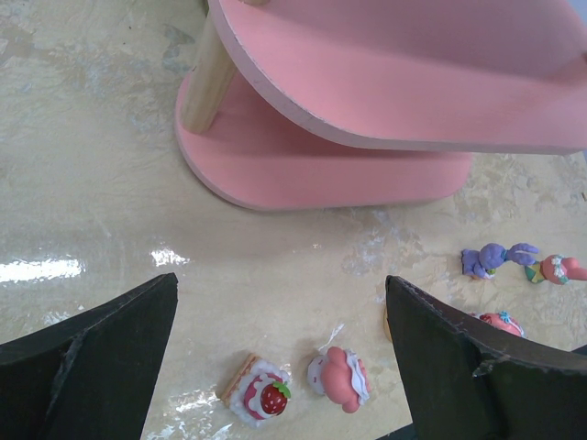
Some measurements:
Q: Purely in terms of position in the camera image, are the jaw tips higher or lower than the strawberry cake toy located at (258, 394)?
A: higher
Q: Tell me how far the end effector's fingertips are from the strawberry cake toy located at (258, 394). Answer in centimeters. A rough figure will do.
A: approx. 18 centimeters
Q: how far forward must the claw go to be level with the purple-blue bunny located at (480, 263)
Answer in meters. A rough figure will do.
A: approx. 0.19 meters
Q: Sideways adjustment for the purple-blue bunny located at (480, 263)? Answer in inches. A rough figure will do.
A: 10 inches right
